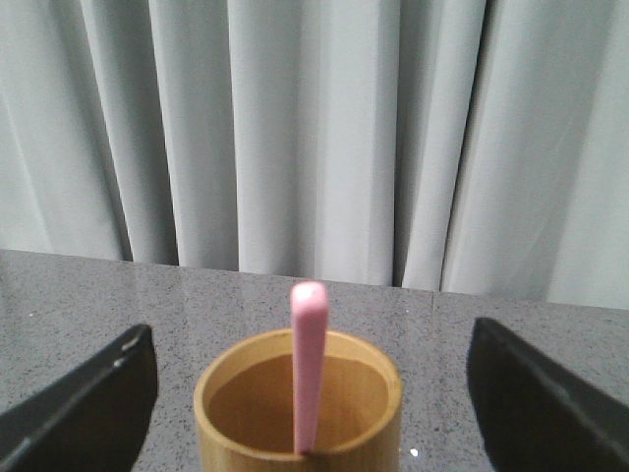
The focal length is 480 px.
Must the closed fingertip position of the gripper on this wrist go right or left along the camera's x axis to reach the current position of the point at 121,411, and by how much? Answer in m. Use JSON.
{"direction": "left", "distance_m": 0.039}

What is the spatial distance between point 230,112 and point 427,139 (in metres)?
0.232

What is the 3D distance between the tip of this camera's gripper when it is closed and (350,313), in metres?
0.388

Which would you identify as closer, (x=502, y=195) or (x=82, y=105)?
(x=502, y=195)

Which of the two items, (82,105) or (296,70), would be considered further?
(82,105)

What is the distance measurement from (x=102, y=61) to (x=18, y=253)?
0.301 meters

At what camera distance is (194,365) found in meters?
0.421

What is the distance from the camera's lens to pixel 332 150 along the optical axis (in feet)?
1.739

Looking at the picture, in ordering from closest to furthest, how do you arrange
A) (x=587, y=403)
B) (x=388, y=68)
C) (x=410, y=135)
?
(x=587, y=403)
(x=388, y=68)
(x=410, y=135)

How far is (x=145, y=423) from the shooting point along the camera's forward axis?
0.104m

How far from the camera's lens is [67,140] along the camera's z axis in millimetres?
581

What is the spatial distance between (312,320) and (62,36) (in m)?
0.580

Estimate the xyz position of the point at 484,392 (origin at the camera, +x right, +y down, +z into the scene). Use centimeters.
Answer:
(3.7, 3.6, 10.5)

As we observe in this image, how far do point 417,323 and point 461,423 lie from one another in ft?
0.442

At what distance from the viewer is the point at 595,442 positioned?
0.220 feet

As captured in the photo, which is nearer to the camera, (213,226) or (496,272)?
(496,272)

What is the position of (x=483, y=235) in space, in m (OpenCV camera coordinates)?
(0.180, 0.012, 0.510)

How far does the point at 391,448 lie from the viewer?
0.183 meters

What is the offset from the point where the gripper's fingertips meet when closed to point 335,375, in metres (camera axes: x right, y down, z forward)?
(0.008, 0.038, 0.109)

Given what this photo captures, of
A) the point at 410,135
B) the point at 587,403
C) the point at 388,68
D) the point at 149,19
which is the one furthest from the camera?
the point at 149,19

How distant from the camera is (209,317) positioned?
494 millimetres

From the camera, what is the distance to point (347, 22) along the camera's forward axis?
0.476m

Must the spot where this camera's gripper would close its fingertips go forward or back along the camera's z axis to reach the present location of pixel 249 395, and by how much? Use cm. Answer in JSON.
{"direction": "forward", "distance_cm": 10.5}

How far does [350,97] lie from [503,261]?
0.791 ft

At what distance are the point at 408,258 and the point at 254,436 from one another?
35.3 cm

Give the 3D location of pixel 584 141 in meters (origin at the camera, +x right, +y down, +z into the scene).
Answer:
(0.277, -0.085, 0.496)

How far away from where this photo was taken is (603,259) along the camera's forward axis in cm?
51.8
